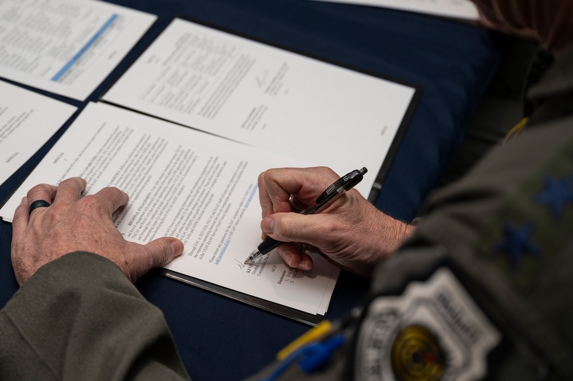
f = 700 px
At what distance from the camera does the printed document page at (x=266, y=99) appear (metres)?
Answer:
0.702 metres
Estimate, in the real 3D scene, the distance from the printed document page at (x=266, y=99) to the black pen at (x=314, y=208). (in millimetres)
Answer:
177 millimetres
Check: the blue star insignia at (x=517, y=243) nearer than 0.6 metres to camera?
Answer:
yes
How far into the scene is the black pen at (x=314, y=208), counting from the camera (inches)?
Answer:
22.3 inches
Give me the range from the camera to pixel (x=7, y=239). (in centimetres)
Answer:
57.8 centimetres
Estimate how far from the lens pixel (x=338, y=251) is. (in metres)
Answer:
0.563 metres
